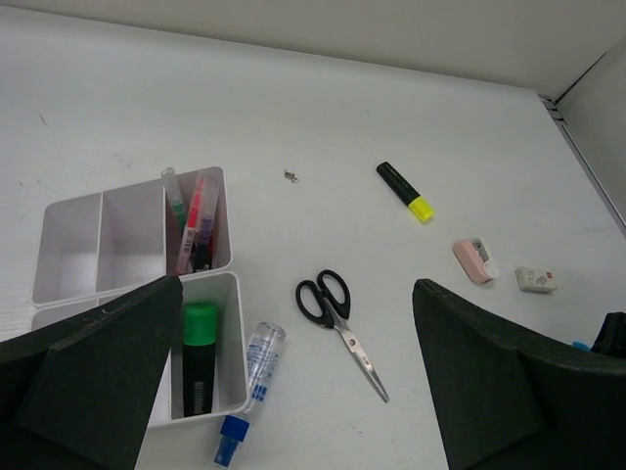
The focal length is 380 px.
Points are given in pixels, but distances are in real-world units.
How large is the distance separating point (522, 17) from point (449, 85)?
0.518 ft

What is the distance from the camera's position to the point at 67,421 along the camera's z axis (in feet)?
0.26

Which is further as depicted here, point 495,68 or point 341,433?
point 495,68

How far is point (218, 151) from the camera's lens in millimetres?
491

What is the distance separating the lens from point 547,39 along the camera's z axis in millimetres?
725

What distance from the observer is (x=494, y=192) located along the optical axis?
62.2 cm

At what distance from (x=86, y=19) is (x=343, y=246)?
1.577 feet

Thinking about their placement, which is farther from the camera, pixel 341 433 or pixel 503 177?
pixel 503 177

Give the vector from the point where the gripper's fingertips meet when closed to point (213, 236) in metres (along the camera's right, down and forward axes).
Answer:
(-0.081, -0.021, 0.199)

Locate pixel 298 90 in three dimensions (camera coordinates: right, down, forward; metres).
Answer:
(-0.016, -0.234, 0.593)

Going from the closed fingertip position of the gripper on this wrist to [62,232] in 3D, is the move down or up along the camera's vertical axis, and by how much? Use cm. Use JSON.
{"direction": "up", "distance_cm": 2.5}

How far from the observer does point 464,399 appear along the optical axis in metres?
0.10

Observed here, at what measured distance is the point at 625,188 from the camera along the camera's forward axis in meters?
0.77

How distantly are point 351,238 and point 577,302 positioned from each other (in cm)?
36.6

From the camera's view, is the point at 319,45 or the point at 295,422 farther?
the point at 319,45

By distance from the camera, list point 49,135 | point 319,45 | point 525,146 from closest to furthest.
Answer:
point 49,135 < point 319,45 < point 525,146

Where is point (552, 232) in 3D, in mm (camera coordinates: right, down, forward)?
(398, -14, 621)

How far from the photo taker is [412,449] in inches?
15.31

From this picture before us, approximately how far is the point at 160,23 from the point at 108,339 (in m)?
0.61

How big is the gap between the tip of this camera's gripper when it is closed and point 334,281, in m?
0.31

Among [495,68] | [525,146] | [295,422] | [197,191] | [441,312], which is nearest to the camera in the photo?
[441,312]

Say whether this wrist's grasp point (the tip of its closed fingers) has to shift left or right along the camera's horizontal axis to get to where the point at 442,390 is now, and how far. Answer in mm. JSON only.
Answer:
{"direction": "right", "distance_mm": 46}

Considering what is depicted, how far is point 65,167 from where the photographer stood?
418 millimetres

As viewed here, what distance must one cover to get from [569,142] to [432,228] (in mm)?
495

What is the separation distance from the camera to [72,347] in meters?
0.08

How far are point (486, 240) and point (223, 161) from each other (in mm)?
393

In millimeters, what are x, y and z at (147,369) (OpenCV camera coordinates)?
(-51, 40, 119)
